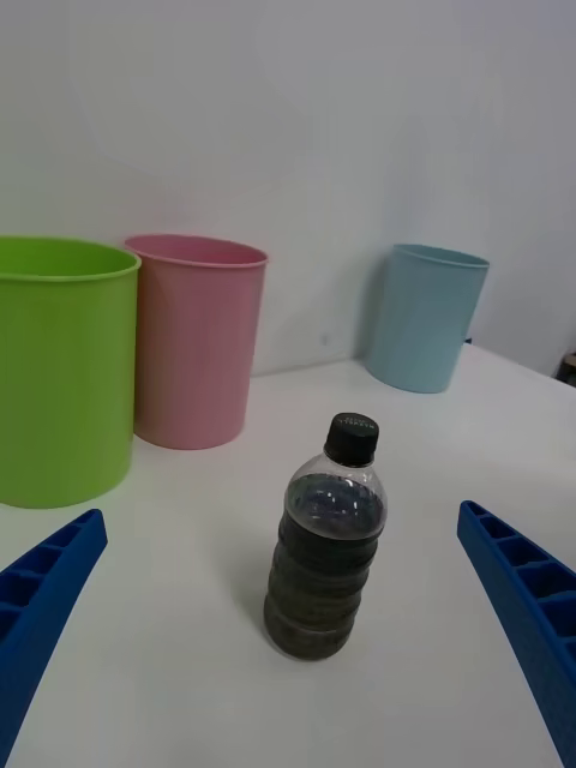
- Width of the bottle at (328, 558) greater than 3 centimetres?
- Yes
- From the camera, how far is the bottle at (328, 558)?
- About 295 millimetres
